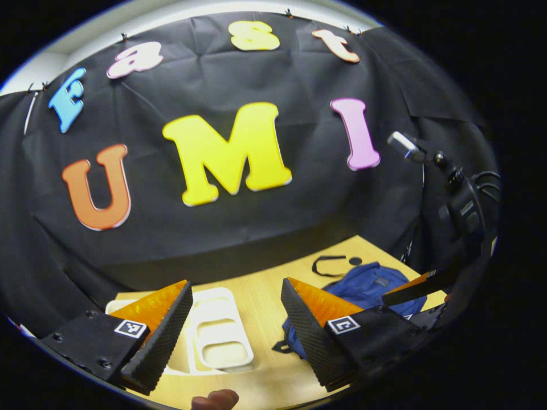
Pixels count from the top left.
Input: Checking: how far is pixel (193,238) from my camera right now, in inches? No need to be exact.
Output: 20 in
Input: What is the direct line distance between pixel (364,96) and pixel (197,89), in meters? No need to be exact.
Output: 0.52 m
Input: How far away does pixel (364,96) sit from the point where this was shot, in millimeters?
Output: 441 mm
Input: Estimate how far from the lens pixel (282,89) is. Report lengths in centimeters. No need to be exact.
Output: 44 cm
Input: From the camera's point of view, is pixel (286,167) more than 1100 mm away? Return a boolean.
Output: False
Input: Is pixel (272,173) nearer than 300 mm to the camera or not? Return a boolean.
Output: False
